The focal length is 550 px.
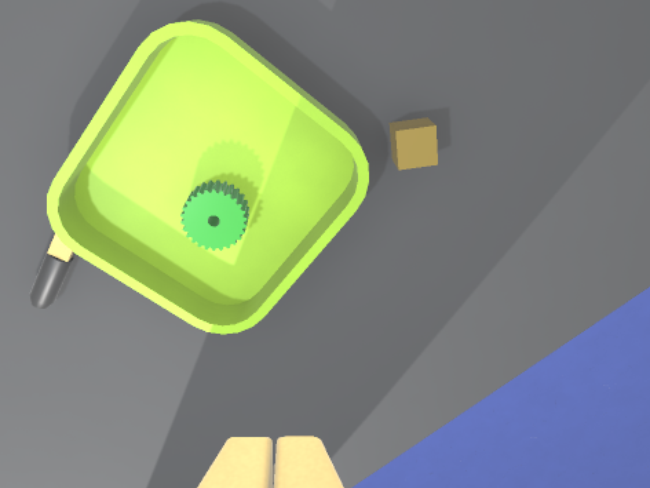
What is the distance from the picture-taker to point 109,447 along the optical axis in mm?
410

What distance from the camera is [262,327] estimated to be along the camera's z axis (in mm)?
374

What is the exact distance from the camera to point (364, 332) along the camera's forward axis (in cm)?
38.0

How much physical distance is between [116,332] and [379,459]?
21.8 centimetres

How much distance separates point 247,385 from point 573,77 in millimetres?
289

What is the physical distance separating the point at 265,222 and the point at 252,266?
3.1 centimetres

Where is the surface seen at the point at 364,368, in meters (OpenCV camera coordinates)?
(0.028, 0.088, 0.392)

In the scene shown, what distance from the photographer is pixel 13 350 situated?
0.372 m

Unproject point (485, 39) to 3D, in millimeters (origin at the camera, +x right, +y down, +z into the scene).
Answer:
(89, -114, 306)

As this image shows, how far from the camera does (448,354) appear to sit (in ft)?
1.283

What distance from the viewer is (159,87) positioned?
305mm

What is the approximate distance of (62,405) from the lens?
1.288 ft

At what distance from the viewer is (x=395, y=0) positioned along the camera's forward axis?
0.296 metres

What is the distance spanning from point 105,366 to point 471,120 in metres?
0.291
